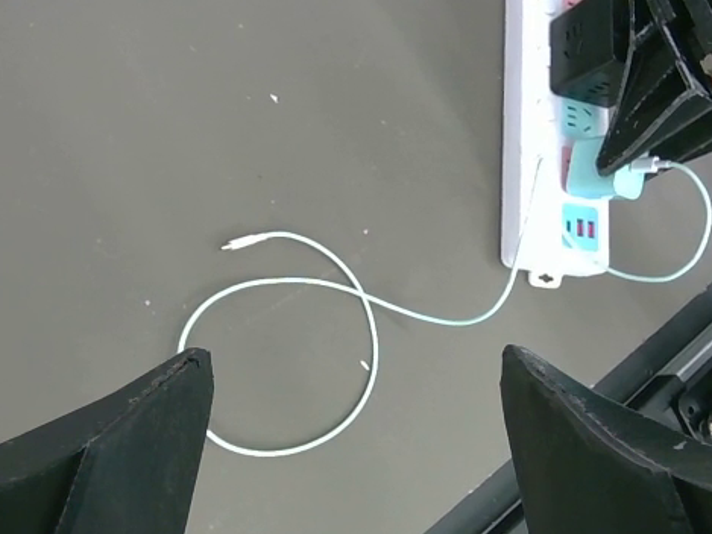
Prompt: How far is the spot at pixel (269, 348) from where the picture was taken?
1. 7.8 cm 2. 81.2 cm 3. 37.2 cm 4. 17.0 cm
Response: 3

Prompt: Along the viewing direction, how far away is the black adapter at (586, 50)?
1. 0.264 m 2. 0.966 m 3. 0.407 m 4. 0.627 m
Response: 3

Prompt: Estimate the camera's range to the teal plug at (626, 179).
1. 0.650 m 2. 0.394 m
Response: 2

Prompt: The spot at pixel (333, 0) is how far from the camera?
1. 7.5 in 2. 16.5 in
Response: 2

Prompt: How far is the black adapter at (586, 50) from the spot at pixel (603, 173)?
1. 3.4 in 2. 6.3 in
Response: 1

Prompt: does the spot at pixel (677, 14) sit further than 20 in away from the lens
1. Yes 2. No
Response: 2

